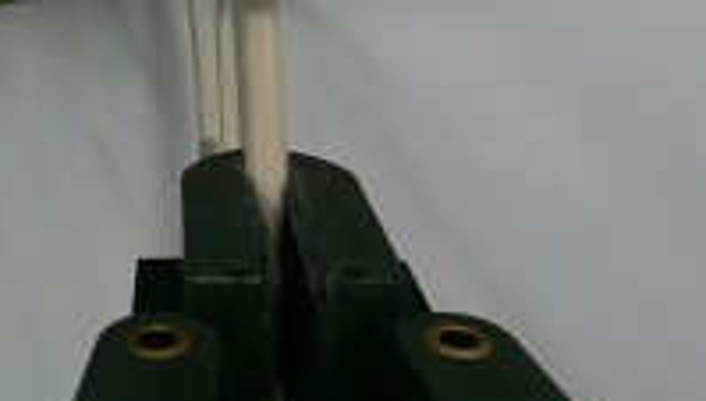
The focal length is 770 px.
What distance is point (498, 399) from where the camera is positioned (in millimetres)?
67

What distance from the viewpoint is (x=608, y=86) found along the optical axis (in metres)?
0.354

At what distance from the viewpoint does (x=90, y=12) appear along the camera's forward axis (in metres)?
0.331

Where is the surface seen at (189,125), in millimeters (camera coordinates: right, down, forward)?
(-64, -29, 297)

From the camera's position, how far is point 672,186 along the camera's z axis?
1.050 ft

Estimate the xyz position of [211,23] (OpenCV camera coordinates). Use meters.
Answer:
(-0.063, -0.079, 0.335)

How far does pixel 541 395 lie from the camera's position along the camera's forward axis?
0.068m

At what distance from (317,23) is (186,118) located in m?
0.087

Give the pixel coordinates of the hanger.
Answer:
(260, 47)

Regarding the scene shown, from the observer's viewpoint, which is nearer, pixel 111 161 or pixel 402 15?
pixel 111 161

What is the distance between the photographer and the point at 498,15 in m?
0.376

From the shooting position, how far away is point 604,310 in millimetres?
276

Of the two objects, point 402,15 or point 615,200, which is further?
point 402,15

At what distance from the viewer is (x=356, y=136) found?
309mm

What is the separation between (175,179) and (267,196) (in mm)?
191

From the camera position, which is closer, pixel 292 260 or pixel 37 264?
pixel 292 260

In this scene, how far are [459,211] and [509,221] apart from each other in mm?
18

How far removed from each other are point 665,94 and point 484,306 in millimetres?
149
